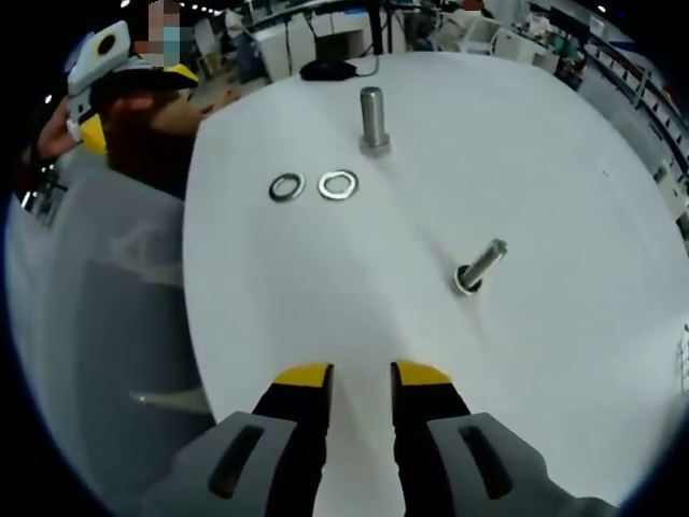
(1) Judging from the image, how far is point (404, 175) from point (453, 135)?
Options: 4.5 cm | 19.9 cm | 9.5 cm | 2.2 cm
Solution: 9.5 cm
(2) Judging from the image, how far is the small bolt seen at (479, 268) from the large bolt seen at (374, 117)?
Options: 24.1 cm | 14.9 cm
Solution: 14.9 cm
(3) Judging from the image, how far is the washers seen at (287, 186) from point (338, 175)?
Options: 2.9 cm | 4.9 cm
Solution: 4.9 cm
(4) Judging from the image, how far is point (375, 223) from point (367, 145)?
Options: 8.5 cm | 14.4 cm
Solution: 8.5 cm
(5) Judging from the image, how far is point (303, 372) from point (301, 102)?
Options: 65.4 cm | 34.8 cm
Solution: 34.8 cm
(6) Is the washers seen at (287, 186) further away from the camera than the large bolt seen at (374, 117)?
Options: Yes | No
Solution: Yes
